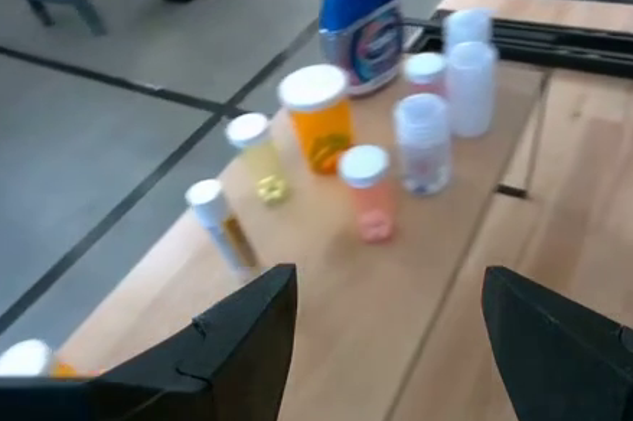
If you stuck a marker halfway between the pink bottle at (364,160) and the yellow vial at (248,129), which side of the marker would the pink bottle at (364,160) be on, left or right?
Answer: Right
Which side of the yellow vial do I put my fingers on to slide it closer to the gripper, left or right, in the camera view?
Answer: Left
